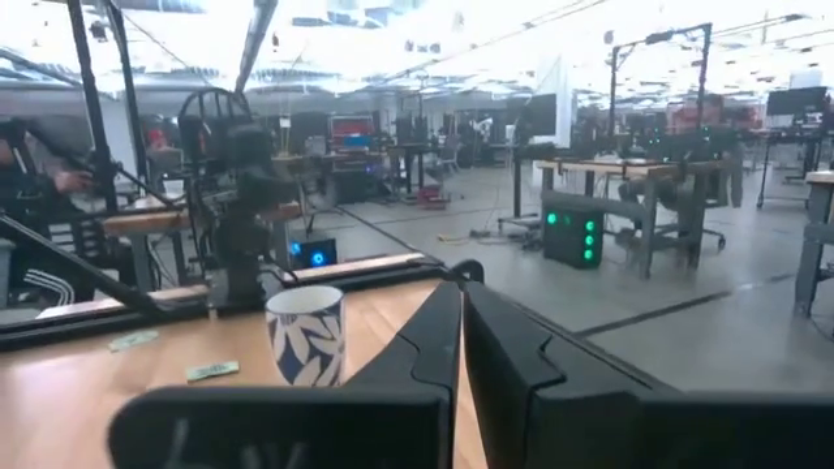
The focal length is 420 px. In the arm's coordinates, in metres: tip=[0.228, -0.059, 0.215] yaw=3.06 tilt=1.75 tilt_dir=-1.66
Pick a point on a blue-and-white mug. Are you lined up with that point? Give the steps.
Blue-and-white mug: pixel (310, 336)
Going straight down, the gripper lands: below the image
Gap right in the image ≈ -0.126 m
Gap up in the image ≈ 0.305 m
Image right, in the arm's axes = (cos(yaw), sin(yaw)) = (cos(3.06), sin(3.06)) = (-0.997, 0.082)
Image up, in the arm's axes = (-sin(yaw), cos(yaw)) = (-0.082, -0.997)
Move = gap right * image right + gap up * image up = -0.126 * (-0.997, 0.082) + 0.305 * (-0.082, -0.997) = (0.101, -0.314) m
Target = tip + move = (0.228, -0.059) + (0.101, -0.314) = (0.329, -0.373) m
Length of the move = sqrt(0.101^2 + (-0.314)^2) = 0.330 m
Lined up (within 0.02 m)? 0.330 >= 0.02, so no
